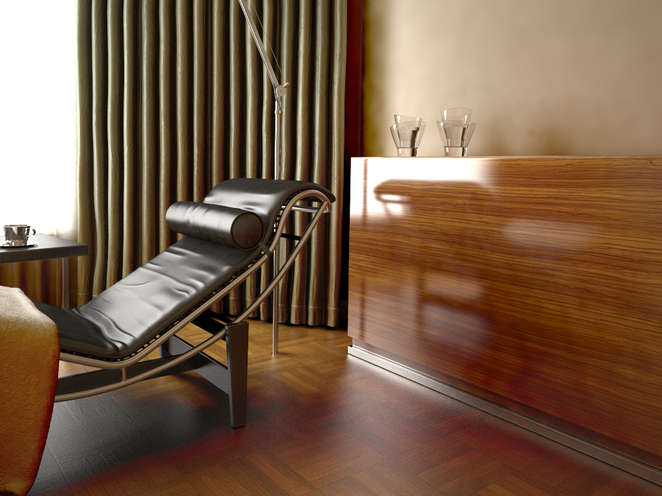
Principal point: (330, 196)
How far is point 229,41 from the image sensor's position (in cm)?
314

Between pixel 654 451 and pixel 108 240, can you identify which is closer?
pixel 654 451

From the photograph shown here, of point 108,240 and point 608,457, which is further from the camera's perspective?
point 108,240

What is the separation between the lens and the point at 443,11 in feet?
8.81

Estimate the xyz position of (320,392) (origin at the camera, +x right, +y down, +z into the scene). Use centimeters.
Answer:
(-4, 74, 215)

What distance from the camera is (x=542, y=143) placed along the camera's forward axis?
2285 millimetres

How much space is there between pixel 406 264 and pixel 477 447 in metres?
0.75

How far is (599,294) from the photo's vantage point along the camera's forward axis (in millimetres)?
1661

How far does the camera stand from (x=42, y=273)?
10.4 feet

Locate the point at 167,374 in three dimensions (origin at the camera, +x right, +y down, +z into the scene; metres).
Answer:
(-0.58, 0.63, 2.03)

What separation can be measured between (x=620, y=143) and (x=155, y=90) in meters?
2.29

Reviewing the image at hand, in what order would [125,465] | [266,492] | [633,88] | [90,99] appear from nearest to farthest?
[266,492] < [125,465] < [633,88] < [90,99]

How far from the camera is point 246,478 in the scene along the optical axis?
1.55m

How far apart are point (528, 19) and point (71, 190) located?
2.56 m

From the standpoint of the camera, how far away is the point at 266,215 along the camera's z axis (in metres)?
1.95

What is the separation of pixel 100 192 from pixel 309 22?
4.83 feet

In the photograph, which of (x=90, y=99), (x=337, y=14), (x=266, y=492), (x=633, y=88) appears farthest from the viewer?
(x=90, y=99)

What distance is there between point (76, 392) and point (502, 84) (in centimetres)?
196

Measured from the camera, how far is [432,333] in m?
2.18

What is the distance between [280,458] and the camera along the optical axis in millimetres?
1663

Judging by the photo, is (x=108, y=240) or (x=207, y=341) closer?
(x=207, y=341)

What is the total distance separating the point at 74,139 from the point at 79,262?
700 mm

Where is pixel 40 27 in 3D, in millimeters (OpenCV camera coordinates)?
(-1583, -922, 3110)
